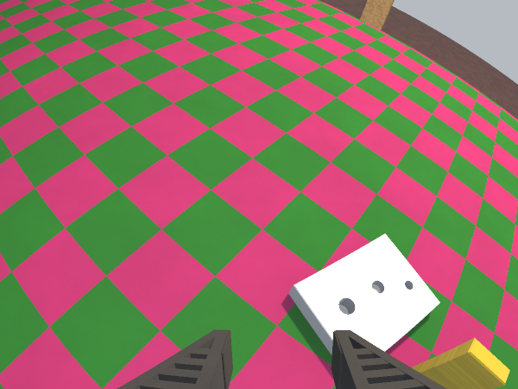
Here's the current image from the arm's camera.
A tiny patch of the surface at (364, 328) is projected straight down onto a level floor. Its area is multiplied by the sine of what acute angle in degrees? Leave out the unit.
90
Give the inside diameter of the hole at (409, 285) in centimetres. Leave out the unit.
0.7
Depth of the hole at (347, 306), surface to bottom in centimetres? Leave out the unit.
1.1
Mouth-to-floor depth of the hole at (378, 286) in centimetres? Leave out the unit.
0.5
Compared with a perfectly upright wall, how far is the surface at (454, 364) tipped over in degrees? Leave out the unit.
1
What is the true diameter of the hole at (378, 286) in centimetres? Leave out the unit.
0.9
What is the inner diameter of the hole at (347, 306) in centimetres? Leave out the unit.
1.1
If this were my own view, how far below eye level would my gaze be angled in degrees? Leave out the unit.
50
